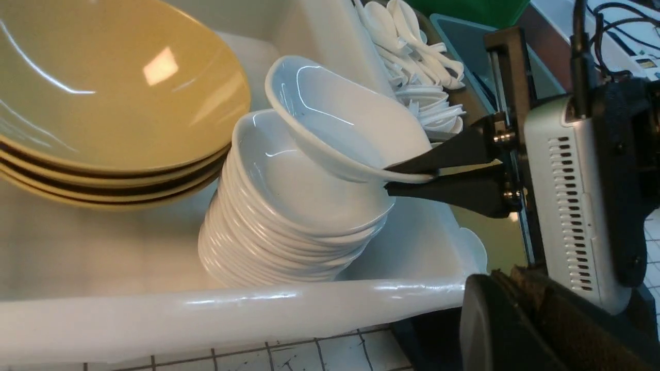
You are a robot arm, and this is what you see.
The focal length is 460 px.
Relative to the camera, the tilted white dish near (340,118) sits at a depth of 14 inches.
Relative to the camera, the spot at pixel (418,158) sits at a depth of 12 inches.
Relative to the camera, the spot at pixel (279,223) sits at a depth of 13 inches.
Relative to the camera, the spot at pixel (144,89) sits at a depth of 18 inches.
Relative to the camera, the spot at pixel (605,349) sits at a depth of 3 inches.
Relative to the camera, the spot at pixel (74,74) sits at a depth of 17 inches.
